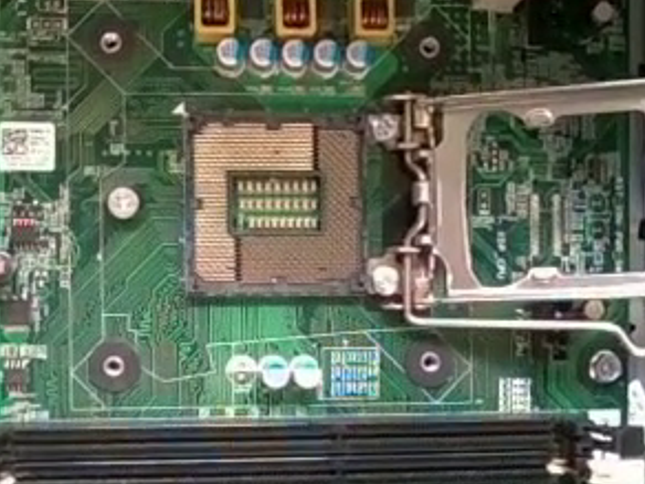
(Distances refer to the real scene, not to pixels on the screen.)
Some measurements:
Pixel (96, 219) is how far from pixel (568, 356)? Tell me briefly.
Roughly 11.7 centimetres.
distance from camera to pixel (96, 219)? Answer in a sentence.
Its depth is about 20.0 centimetres.
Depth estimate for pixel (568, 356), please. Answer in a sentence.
It's 21.4 centimetres away.
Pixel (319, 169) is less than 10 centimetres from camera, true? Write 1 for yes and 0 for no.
0
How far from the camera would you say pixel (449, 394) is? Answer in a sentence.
Pixel (449, 394) sits about 21.0 centimetres away.
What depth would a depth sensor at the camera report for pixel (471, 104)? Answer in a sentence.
It's roughly 20.8 centimetres from the lens.
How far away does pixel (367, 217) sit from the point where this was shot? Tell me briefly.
Around 20.9 centimetres.
